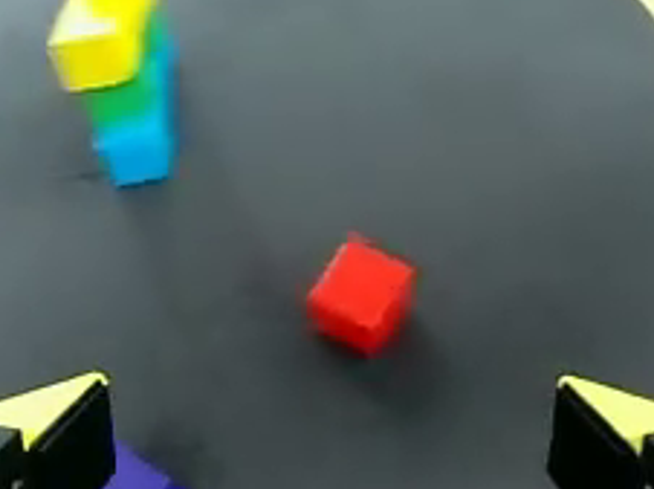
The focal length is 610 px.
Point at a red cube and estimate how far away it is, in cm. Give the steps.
Position in the image: (363, 293)
Edge pixels: (339, 339), (384, 255)
Span in the image = sqrt((384 - 339)**2 + (339 - 255)**2) = 95 px
Actual span ~ 3.9 cm
Distance from the camera = focal length * actual span / span in the image = 610 * 3.9 / 95 = 25.0 cm
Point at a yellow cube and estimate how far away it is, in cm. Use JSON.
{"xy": [99, 50], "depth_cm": 26.6}
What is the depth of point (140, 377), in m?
0.247
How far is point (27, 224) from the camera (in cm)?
30.6
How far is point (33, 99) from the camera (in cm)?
37.2
